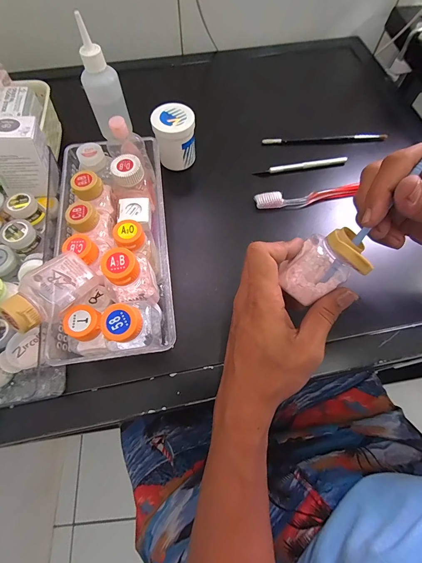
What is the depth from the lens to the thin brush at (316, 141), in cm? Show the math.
Opposite edges: (260, 143), (387, 137)
Physical size parallel to the image plane ≈ 19.9 cm
Size in the image = √((387 - 260)² + (143 - 137)²) = 127 px
Focal length ≈ 280 px
Distance from the camera = focal length × physical size / size in the image = 280 × 19.9 / 127 = 43.9 cm
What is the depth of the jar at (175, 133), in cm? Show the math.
Opposite edges: (173, 102), (173, 171)
Physical size parallel to the image plane ≈ 9.6 cm
Size in the image = 171 - 102 = 69 px
Distance from the camera = focal length × physical size / size in the image = 280 × 9.6 / 69 = 39.0 cm
